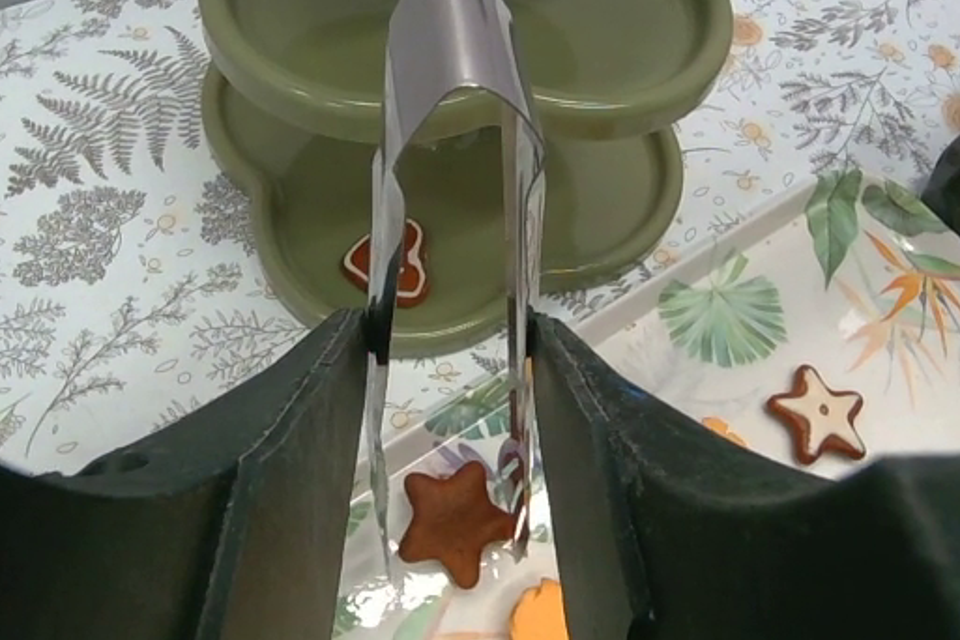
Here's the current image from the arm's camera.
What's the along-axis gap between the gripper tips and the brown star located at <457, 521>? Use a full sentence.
Counting only the direction the gripper points, the brown star located at <457, 521> is ahead of the jaw tips by 0.028 metres.
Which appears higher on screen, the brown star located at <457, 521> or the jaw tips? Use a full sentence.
The jaw tips are higher in the shot.
